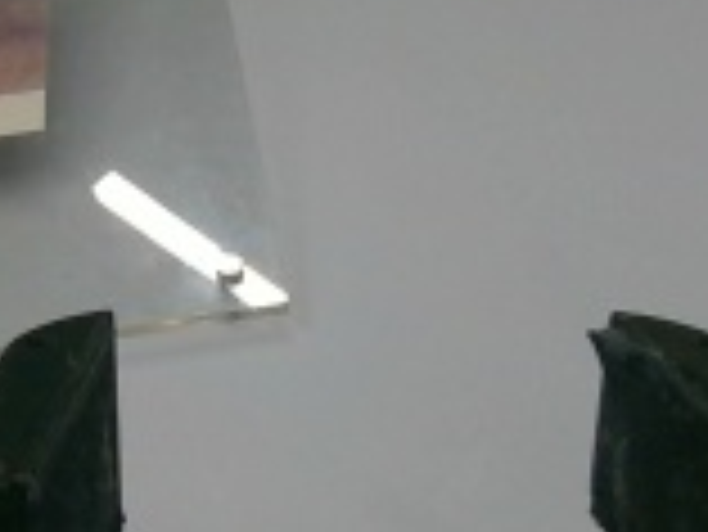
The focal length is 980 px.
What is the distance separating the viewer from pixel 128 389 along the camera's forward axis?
0.823 ft

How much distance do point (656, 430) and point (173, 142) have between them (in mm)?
292

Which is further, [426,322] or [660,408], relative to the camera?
[426,322]

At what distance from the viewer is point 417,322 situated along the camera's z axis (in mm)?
269

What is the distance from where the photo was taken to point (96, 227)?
1.033 feet

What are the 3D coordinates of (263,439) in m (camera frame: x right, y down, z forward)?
(-0.022, 0.042, 0.235)

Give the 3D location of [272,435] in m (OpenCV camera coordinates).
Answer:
(-0.020, 0.041, 0.236)

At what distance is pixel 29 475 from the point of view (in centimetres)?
6.8

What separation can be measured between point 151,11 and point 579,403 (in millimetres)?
314

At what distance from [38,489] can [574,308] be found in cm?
21.7

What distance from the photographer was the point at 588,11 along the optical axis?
17.05 inches

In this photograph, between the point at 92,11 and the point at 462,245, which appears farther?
the point at 92,11

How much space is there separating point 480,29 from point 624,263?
17.2 centimetres

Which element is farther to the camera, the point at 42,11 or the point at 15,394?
the point at 42,11

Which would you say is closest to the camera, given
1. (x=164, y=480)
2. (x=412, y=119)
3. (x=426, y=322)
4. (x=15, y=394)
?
(x=15, y=394)

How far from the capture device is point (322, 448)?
0.23 meters

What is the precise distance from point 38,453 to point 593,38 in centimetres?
37.4

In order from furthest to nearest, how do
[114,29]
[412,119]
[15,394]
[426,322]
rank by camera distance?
[114,29], [412,119], [426,322], [15,394]

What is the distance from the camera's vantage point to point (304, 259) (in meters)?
0.29

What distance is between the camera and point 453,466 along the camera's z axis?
22.5 cm

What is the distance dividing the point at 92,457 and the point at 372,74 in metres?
0.33

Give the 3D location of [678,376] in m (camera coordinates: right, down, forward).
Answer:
(0.028, 0.010, 0.088)

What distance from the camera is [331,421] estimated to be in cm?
23.9
